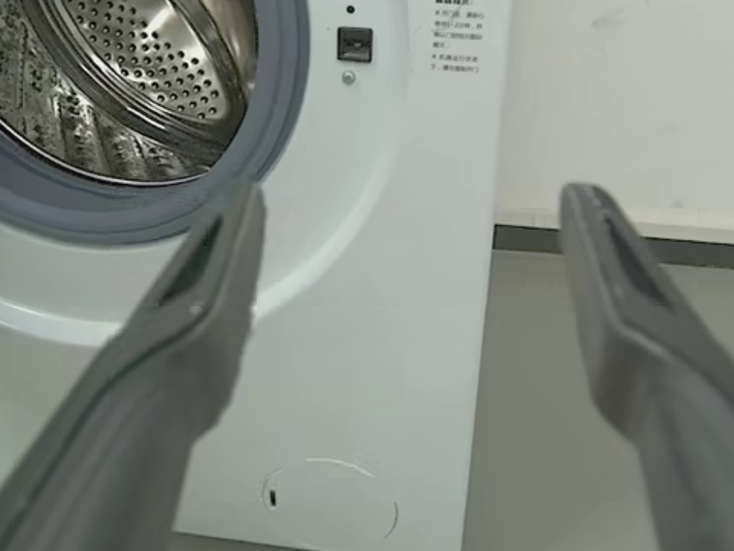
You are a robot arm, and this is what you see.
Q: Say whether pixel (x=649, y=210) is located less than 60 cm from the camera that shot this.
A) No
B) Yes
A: A)
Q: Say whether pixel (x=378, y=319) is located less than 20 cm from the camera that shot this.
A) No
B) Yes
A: A)
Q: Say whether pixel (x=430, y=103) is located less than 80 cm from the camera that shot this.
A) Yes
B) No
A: A)
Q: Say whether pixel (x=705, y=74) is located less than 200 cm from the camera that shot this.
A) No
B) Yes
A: B)
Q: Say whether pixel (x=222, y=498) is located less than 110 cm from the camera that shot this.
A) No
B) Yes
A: B)
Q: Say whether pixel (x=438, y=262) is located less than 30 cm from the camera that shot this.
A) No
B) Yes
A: A)
